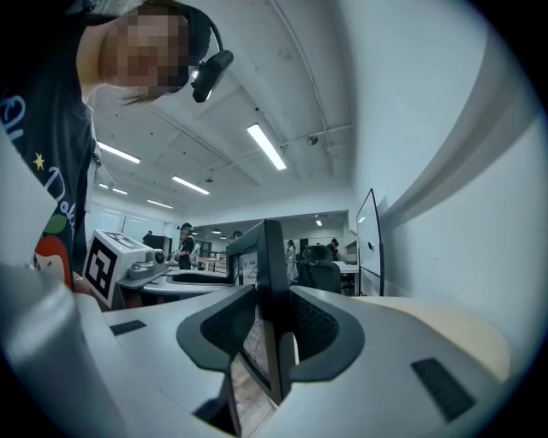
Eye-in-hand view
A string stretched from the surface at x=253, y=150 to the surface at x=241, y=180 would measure 5.1 feet.
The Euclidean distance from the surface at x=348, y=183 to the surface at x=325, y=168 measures 2.3 feet.
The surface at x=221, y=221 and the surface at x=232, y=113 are 12.2 feet apart.
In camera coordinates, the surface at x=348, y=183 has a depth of 9.7 feet.
